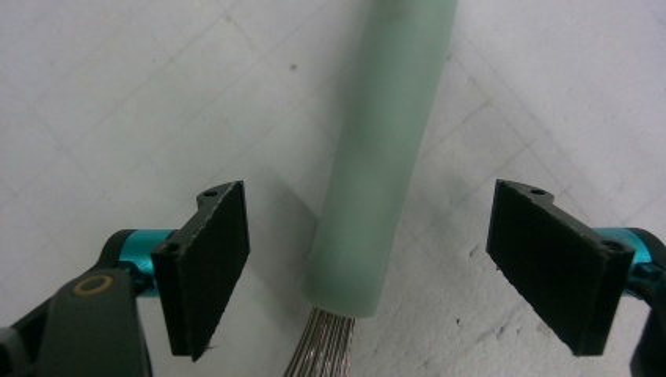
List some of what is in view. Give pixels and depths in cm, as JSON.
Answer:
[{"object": "green handle", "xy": [384, 165], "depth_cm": 9.2}]

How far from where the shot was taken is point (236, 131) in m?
0.11

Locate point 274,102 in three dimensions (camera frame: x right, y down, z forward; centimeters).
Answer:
(-1.9, -2.8, 11.0)

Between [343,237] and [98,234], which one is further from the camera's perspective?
[98,234]

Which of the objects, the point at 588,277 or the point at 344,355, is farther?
the point at 344,355

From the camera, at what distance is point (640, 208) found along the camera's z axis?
108 mm

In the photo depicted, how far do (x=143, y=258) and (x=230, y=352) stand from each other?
62 millimetres

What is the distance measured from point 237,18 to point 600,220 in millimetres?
134

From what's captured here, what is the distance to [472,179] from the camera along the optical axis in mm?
110

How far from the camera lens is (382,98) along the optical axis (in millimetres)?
92

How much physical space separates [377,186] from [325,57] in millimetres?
48

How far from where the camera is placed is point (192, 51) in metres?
0.11

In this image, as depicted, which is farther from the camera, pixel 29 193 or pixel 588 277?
pixel 29 193

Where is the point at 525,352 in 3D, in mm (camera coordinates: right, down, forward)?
(63, 53, 110)

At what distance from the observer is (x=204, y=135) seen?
111 mm

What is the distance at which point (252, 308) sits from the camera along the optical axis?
0.369 ft

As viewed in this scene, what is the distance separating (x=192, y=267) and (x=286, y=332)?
2.33 inches

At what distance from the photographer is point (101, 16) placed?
0.364 ft
